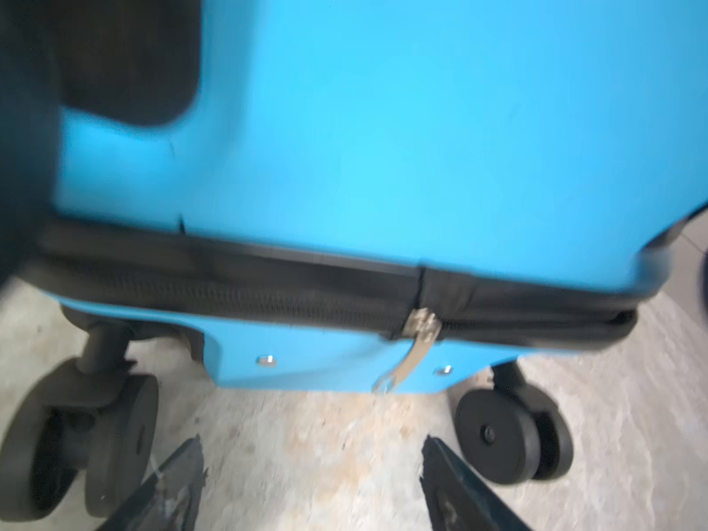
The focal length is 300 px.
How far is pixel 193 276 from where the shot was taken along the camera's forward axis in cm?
9.0

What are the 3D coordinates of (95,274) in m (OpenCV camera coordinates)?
(-0.079, 0.002, 0.081)

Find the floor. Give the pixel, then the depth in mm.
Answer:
(306, 414), 193 mm

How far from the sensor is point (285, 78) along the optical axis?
0.206 feet

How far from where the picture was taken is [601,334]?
15.7cm

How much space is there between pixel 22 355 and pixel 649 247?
0.304 meters

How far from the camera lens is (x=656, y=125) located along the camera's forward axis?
9.3cm

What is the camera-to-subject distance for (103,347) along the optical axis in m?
0.126

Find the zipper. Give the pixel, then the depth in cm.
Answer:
[270, 299], 10.0 cm

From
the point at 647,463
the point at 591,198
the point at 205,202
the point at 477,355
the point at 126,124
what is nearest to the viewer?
the point at 126,124

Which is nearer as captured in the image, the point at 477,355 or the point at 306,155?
the point at 306,155

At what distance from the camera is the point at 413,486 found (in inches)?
7.75

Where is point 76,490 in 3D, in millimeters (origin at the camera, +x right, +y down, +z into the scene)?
(-138, 104, 125)

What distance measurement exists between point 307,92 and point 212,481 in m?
0.184

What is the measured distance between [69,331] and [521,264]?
0.242 meters

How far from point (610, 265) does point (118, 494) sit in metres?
0.216

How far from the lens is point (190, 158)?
0.225 ft

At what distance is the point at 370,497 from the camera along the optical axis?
182 mm

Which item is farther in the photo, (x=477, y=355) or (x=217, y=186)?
(x=477, y=355)
